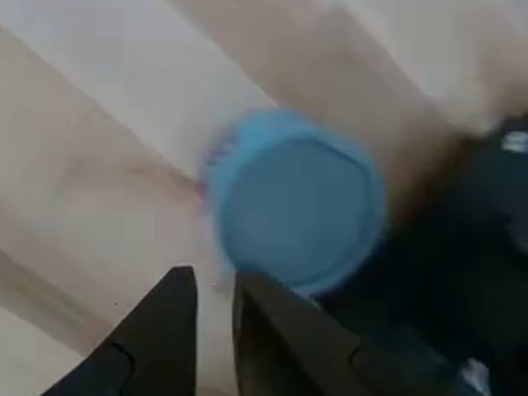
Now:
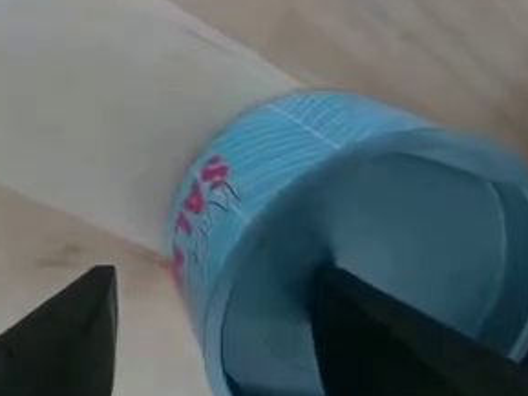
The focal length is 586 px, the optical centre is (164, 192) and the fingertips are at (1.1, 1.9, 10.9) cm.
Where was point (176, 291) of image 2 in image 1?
[201, 202]
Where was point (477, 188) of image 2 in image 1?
[353, 166]
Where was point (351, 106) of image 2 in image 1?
[300, 117]
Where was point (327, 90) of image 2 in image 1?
[289, 110]
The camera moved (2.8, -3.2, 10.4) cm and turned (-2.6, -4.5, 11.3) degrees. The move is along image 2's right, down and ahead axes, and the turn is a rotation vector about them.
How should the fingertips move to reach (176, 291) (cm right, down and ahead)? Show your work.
Same point in image 1: (201, 202)
Lens distortion: small
Corrected for the turn = (201, 202) rotated by (2.6, 4.5, -11.3) degrees = (246, 163)
Shift in y = 163 - 291 = -128 px
Pixels from centre = 163 - 192 = -29 px
Depth = (focal length * move down - pixels from centre * move ahead) / shift = (586 * (-3.2) - (-29) * 10.4) / (-128) = (-1875.2 - (-301.6)) / (-128) = -1573.6 / (-128) = 12.3 cm
Right of the camera = (x - centre x) * depth / focal length = (176 - 164) * 12.3 / 586 = 0.3 cm
Down from the camera = (y - centre y) * depth / focal length = (291 - 192) * 12.3 / 586 = 2.1 cm
From the fingertips = (right, down, depth) - fingertips = (0.3, 2.1, 12.3) - (1.1, 1.9, 10.9) = (-0.8, 0.2, 1.4) cm
Between the fingers? maybe
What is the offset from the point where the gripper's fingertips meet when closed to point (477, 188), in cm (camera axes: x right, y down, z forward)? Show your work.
Same point in image 1: (353, 166)
Lens distortion: small
Corrected for the turn = (353, 166) rotated by (2.6, 4.5, -11.3) degrees = (394, 96)
Shift in y = 96 - 188 = -92 px
Pixels from centre = 96 - 192 = -96 px
Depth = (focal length * move down - pixels from centre * move ahead) / shift = (586 * (-3.2) - (-96) * 10.4) / (-92) = (-1875.2 - (-998.4)) / (-92) = -876.8 / (-92) = 9.5 cm
Right of the camera = (x - centre x) * depth / focal length = (477 - 164) * 9.5 / 586 = 5.1 cm
Down from the camera = (y - centre y) * depth / focal length = (188 - 192) * 9.5 / 586 = -0.1 cm
From the fingertips = (right, down, depth) - fingertips = (5.1, -0.1, 9.5) - (1.1, 1.9, 10.9) = (4.0, -2.0, -1.4) cm
Between the fingers? no
